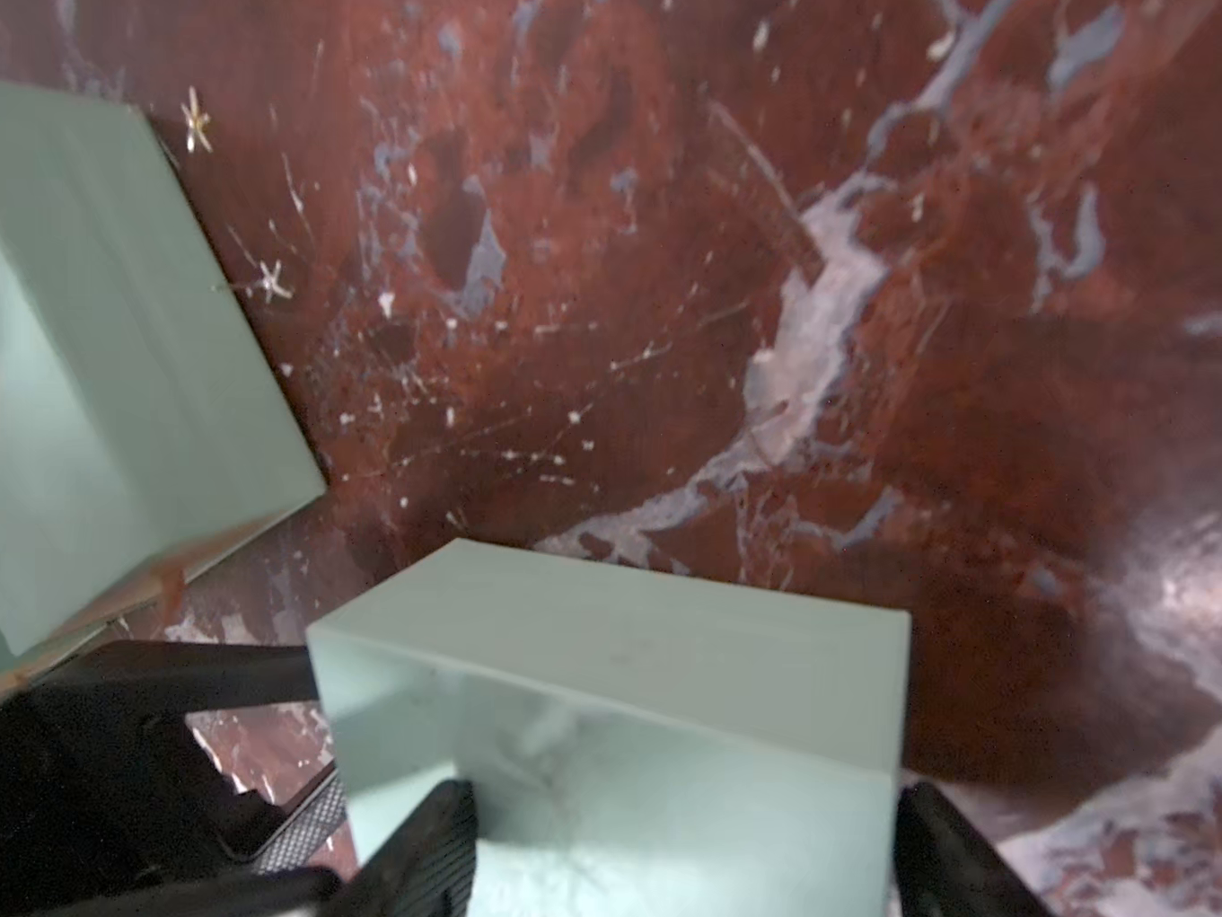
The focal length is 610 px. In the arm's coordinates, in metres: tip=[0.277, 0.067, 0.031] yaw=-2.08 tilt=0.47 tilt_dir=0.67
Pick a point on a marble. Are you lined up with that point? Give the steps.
Marble: at (992, 277)
Spot straight below the gripper: (680, 808)
Error right in the image ≈ 0.034 m
Error up in the image ≈ 0.075 m
Image right, in the arm's axes = (cos(yaw), sin(yaw)) = (cos(-2.08), sin(-2.08)) = (-0.487, -0.873)
Image up, in the arm's axes = (-sin(yaw), cos(yaw)) = (0.873, -0.487)
Move = error right · image right + error up · image up = 0.034 · (-0.487, -0.873) + 0.075 · (0.873, -0.487) = (0.049, -0.066) m
New position = tip + move = (0.277, 0.067) + (0.049, -0.066) = (0.326, 0.001) m
Length of the move = √(0.049² + (-0.066)²) = 0.082 m
Lined up (within 0.02 m)? 0.082 ≥ 0.02, so no
